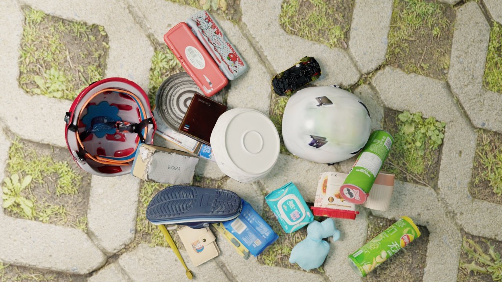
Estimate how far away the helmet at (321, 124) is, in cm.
97.5
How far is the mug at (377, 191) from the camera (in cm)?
104.9
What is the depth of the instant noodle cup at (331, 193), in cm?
101.2
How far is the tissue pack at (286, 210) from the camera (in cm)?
101.8
